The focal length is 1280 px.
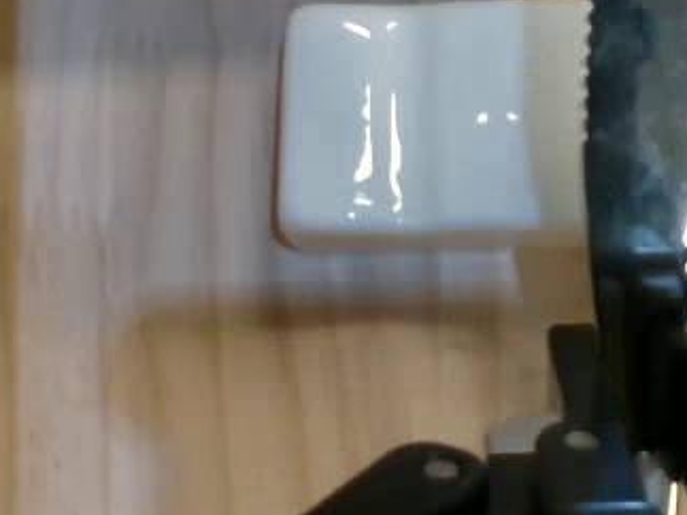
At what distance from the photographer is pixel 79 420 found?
248 mm

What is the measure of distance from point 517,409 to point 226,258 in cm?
6.2

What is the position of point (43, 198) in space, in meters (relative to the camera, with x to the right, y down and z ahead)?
(-0.057, -0.011, 0.251)

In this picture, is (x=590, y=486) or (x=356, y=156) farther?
(x=356, y=156)

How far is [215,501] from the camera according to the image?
24.5cm

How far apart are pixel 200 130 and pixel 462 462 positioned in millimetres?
126

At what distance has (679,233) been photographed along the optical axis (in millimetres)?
170

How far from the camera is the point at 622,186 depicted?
0.560ft

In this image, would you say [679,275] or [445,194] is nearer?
[679,275]

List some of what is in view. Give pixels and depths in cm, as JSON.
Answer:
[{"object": "knife", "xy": [656, 30], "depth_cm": 16.8}]

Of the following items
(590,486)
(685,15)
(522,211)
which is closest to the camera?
(590,486)

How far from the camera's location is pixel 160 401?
24.6 centimetres

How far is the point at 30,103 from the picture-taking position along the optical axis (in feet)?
0.826

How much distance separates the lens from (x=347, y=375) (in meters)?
0.242

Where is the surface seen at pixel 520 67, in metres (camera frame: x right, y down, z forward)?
(0.031, -0.033, 0.223)

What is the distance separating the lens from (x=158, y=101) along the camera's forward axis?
24.9cm

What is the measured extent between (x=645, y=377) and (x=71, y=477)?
12.1cm

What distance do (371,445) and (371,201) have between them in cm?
4.8
